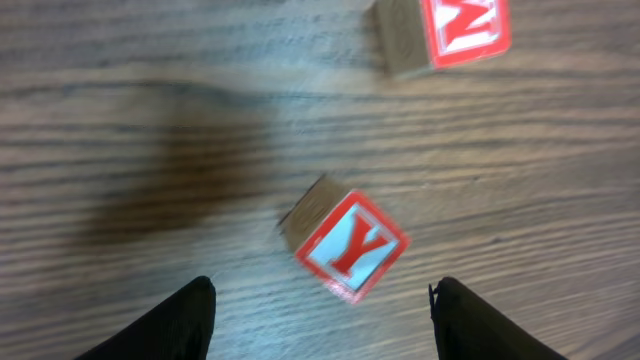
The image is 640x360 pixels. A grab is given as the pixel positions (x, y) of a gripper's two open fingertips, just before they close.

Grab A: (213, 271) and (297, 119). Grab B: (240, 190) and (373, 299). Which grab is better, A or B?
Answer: B

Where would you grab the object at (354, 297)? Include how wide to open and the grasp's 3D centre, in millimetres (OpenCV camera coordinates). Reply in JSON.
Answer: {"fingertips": [[299, 298], [366, 152]], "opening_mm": 63, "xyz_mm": [4, 18, 127]}

